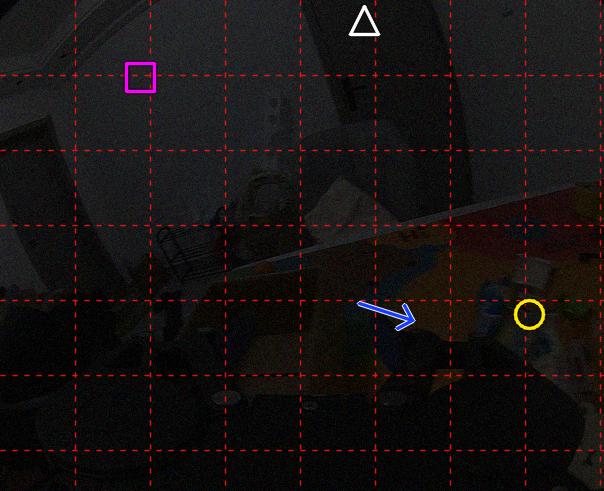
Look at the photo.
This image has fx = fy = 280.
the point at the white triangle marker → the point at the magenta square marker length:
170.3 centimeters
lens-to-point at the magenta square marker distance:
161.0 centimeters
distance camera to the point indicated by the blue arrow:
33.8 centimeters
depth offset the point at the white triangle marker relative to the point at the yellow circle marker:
115.6 centimeters
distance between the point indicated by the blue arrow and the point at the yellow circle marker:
15.1 centimeters
